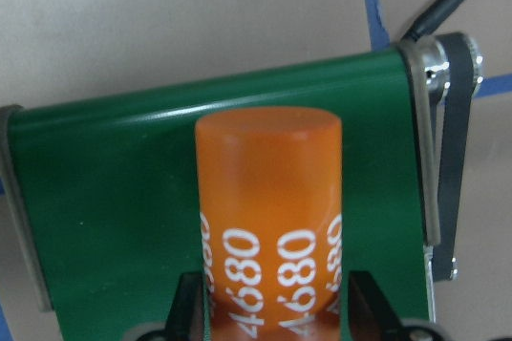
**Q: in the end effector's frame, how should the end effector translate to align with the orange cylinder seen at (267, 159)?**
0.5 cm to the left; 5.6 cm up

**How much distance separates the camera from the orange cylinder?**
11.6 cm

